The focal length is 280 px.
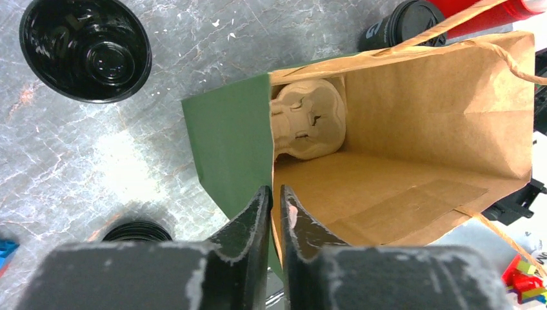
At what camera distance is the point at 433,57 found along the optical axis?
0.817 feet

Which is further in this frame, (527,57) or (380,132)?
(380,132)

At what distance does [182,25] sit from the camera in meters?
0.35

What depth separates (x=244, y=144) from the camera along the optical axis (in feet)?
0.56

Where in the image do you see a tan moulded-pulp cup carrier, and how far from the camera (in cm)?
(307, 119), 37.1 cm

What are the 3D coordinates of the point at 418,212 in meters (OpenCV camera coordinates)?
(0.103, 0.041, 0.204)

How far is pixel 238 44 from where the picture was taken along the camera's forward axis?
1.246 ft

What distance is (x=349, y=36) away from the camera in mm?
441

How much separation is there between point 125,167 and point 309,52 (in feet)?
0.99

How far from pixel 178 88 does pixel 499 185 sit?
1.158 ft

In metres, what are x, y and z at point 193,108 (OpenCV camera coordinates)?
(-0.090, -0.050, 0.297)

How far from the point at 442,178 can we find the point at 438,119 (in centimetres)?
5.7

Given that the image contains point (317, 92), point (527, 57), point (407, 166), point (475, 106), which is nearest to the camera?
point (527, 57)

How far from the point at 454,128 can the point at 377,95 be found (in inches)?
3.72

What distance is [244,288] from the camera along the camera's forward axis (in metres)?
0.05

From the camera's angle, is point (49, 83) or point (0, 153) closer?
point (49, 83)

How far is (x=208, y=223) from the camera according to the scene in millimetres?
401

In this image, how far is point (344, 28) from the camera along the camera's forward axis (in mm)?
436
